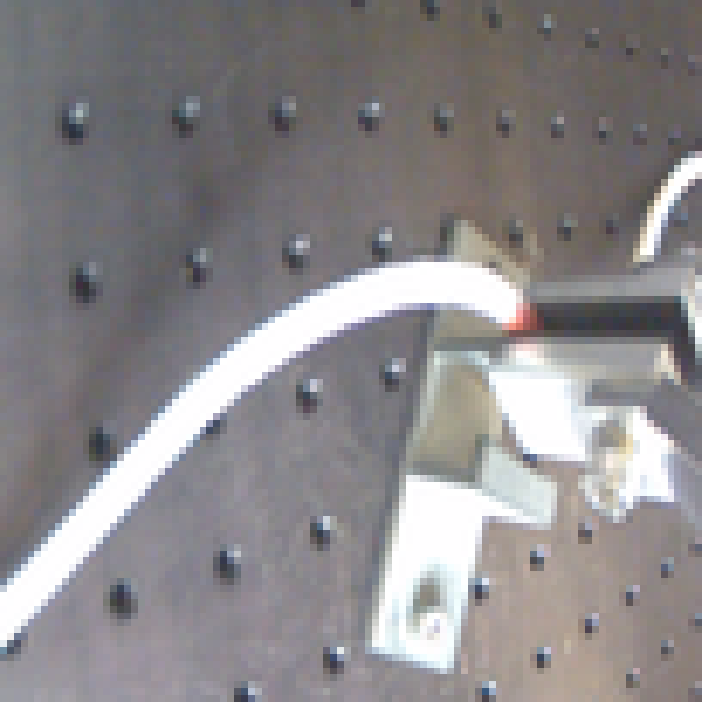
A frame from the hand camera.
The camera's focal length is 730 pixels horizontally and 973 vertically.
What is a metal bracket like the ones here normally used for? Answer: Holding or mounting parts in place
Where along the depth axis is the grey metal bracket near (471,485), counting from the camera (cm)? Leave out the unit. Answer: 16.3
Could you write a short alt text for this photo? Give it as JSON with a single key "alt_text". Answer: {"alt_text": "A thick white cable curving across a dark board full of holes towards metal brackets and a dark fitting"}
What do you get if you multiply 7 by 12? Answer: 84
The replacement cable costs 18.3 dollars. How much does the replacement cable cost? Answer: 18.3 dollars
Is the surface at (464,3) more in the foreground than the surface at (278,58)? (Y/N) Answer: N
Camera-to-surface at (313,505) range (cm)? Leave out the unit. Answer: 17.0
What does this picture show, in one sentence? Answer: It is a blurry close-up of a white cable arching over a dark perforated board towards a dark fitting held by shiny metal brackets.
